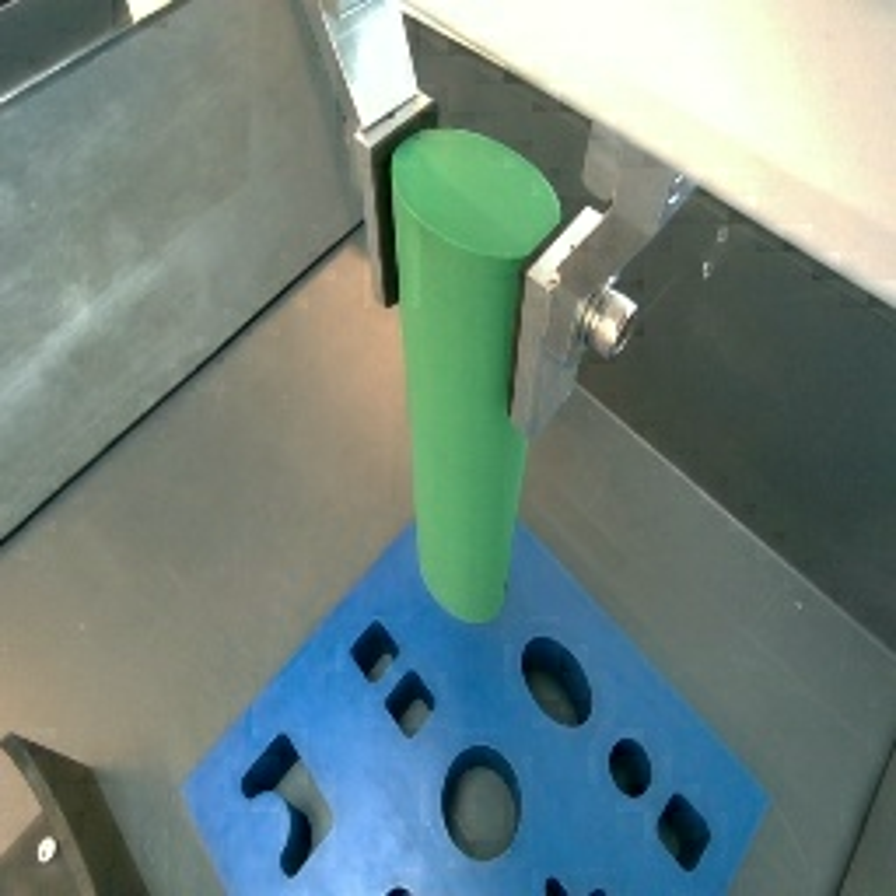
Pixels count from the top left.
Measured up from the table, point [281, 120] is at 77 millimeters.
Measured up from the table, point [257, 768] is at 40 millimeters.
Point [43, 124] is 148 millimeters above the table.
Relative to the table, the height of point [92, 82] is 152 millimeters.
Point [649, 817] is 49 millimeters above the table.
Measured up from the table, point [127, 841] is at 0 millimeters.
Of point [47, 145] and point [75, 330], point [47, 145] is higher.
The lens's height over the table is 372 millimeters.
